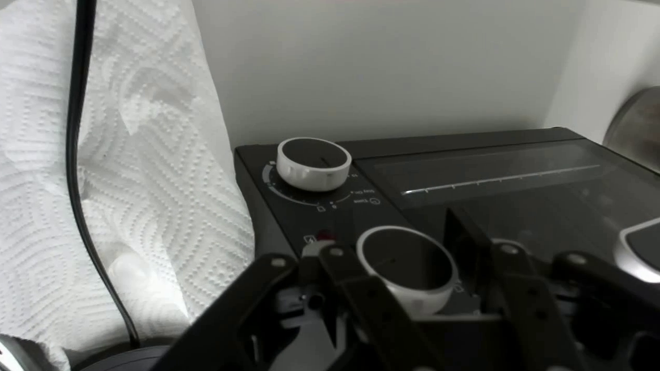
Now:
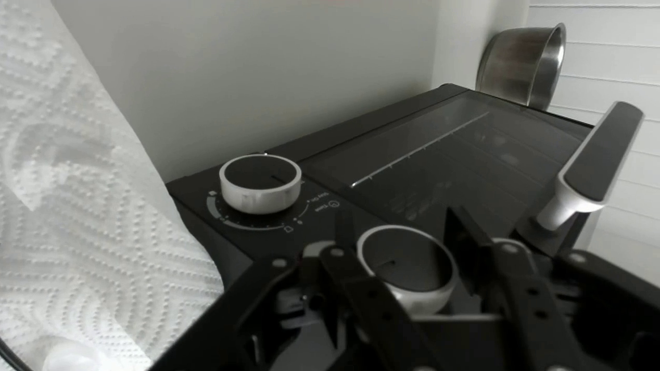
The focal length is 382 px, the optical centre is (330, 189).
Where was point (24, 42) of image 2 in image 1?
[155, 2]
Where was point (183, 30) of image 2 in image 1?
[290, 20]
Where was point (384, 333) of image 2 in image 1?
on the gripper
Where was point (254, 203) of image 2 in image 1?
[297, 177]
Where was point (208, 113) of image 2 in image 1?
[295, 97]
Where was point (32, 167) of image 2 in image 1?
[137, 100]
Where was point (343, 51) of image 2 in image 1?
[444, 70]
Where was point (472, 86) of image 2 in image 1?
[599, 139]
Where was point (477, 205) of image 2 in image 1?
[532, 248]
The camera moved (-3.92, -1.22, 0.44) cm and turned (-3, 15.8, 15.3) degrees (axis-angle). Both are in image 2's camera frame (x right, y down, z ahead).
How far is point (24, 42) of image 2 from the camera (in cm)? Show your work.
In image 1: (155, 2)
Lens distortion: small
With the camera's turn undone = (155, 2) rotated by (3, -15.8, -15.3) degrees = (-65, 15)
Disparity in x = -65 − 24 = -89 px
Pixels from centre = -65 − 330 = -395 px
Depth = (focal length × move right − pixels from centre × move ahead) ÷ disparity = (382 × (-3.92) − (-395) × 0.44) ÷ (-89) = (-1497.44 − (-173.8)) ÷ (-89) = -1323.64 ÷ (-89) = 14.9 cm
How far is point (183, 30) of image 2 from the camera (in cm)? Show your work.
In image 1: (290, 20)
Lens distortion: small
With the camera's turn undone = (290, 20) rotated by (3, -15.8, -15.3) degrees = (123, 13)
Disparity in x = 123 − 183 = -60 px
Pixels from centre = 123 − 330 = -207 px
Depth = (focal length × move right − pixels from centre × move ahead) ÷ disparity = (382 × (-3.92) − (-207) × 0.44) ÷ (-60) = (-1497.44 − (-91.08)) ÷ (-60) = -1406.36 ÷ (-60) = 23.4 cm
